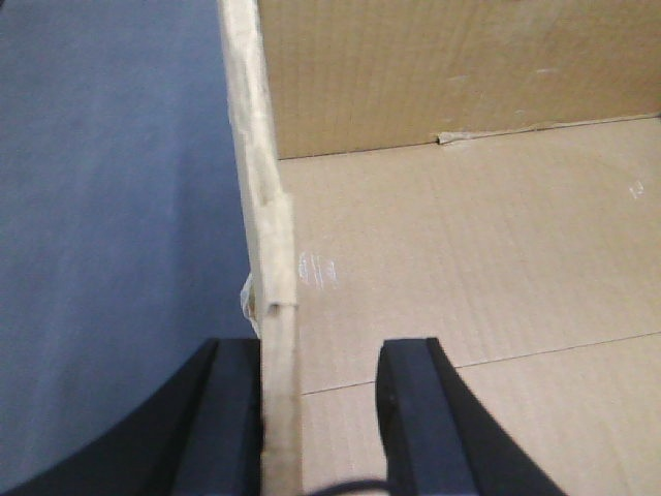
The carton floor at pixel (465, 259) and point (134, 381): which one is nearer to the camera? carton floor at pixel (465, 259)
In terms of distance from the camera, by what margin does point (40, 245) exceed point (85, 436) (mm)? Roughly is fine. 91
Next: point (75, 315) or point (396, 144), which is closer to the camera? point (396, 144)
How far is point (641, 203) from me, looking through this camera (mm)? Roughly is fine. 336
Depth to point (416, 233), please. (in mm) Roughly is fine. 323
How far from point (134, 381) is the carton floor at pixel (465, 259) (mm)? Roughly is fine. 251
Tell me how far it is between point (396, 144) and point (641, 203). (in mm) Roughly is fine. 164
